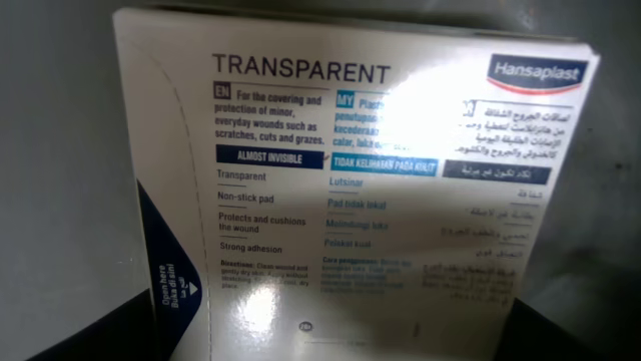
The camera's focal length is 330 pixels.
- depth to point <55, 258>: 0.098 m.
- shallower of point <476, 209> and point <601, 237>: Point <476, 209>.
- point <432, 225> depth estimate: 0.064 m.
